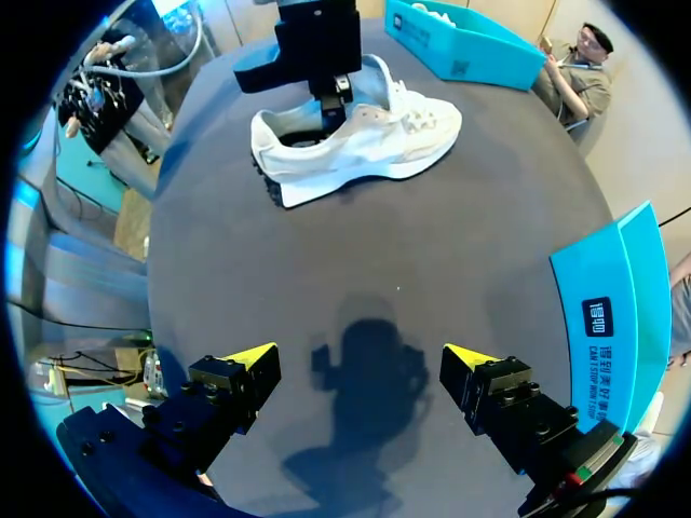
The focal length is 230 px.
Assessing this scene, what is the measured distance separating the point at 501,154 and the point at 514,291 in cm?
22.9

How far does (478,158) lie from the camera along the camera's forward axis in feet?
0.966

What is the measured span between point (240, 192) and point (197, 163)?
0.154 metres

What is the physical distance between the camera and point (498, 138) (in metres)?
0.305

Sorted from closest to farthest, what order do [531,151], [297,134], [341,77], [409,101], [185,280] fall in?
[341,77] → [409,101] → [297,134] → [185,280] → [531,151]

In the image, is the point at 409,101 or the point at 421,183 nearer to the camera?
the point at 409,101

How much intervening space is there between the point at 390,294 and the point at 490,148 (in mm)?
298

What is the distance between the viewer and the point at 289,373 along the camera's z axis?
238 mm

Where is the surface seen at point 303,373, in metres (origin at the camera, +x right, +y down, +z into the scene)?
(-0.066, 0.126, 0.238)

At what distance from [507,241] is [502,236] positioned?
10 millimetres

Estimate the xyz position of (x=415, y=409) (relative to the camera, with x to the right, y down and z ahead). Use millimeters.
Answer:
(64, 171, 225)

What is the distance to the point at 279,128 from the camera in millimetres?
220

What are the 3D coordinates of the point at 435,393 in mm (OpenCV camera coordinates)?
(89, 152, 229)

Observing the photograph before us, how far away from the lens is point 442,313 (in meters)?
0.249

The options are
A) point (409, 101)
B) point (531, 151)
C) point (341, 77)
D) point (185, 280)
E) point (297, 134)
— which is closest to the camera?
point (341, 77)

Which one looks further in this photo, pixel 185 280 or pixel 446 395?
pixel 185 280

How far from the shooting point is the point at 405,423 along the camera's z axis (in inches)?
8.71

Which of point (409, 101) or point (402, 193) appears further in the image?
point (402, 193)

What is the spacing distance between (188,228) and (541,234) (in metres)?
0.552

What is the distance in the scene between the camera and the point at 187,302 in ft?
0.845

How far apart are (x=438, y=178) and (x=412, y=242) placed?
0.345ft

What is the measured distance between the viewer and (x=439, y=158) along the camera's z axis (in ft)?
0.964

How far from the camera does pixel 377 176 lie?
0.288 metres
